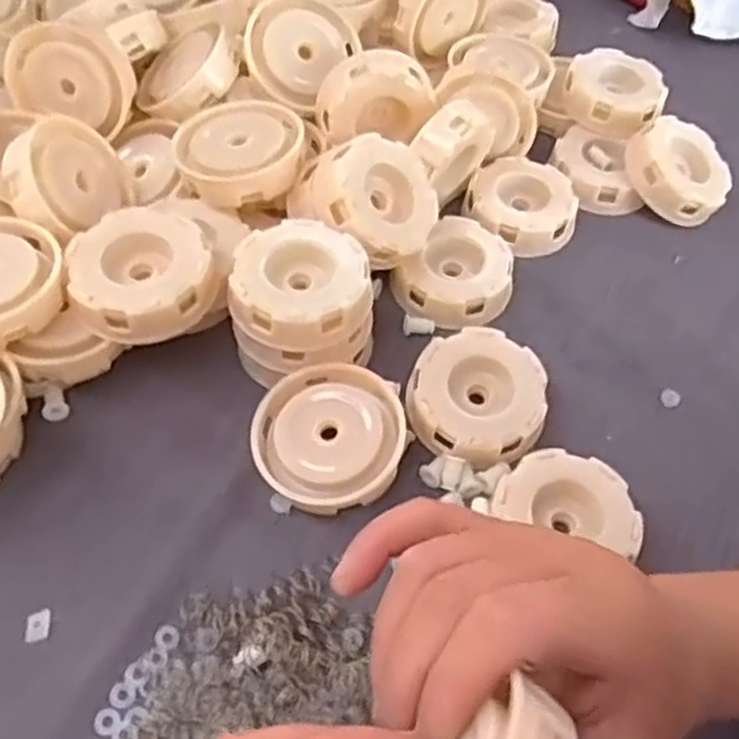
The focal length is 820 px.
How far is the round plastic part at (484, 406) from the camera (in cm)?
39.5
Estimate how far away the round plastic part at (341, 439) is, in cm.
37.5
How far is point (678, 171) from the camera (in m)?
0.493
